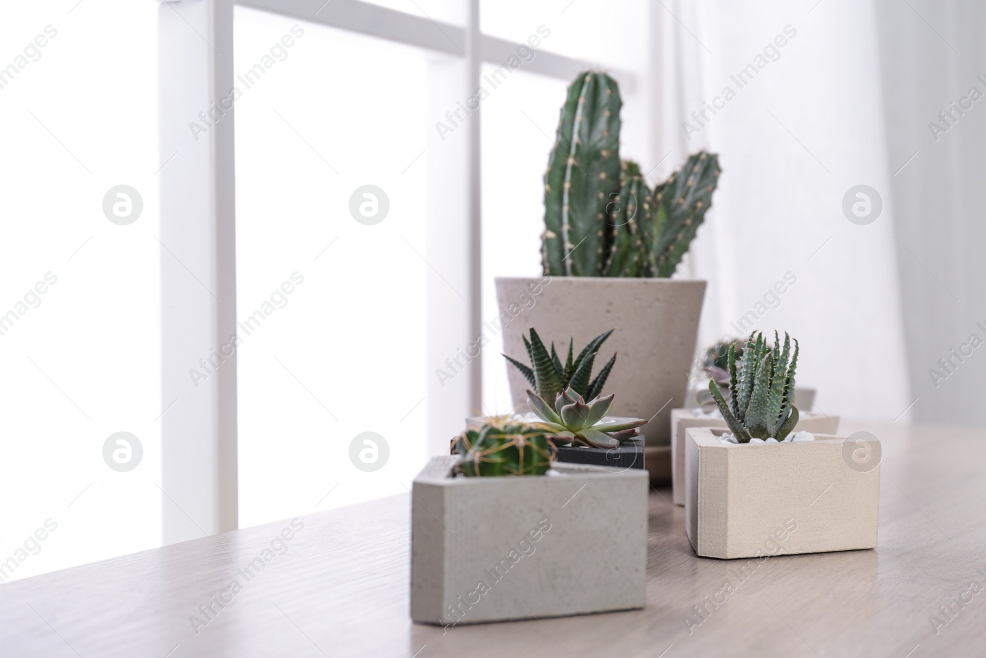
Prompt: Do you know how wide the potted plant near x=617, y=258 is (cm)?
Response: Close to 12.8 centimetres.

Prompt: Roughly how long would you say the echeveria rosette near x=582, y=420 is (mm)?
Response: I'd guess 57 millimetres.

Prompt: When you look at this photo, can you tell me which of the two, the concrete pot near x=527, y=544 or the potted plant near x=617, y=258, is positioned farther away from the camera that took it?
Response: The potted plant is farther.

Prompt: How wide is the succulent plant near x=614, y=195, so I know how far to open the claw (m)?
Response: Looks like 0.126 metres.

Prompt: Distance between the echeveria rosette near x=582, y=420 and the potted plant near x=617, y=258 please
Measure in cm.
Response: Roughly 23.4 centimetres.

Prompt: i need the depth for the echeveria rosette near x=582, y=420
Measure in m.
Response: Depth: 0.673 metres.

